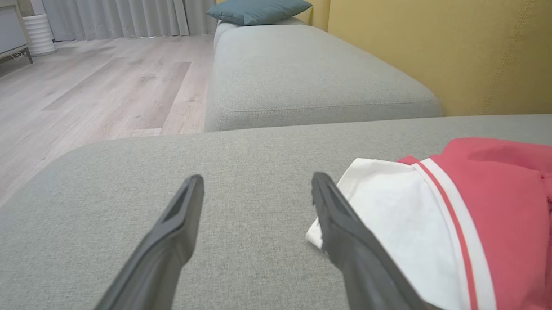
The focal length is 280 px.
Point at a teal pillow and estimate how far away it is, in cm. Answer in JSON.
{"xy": [262, 9], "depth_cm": 154.4}
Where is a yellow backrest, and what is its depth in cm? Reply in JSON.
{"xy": [488, 16], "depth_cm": 55.2}
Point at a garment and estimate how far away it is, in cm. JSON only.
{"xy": [490, 215], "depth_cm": 18.6}
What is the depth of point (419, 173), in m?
0.241
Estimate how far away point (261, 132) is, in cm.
43.4
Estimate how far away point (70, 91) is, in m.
1.731
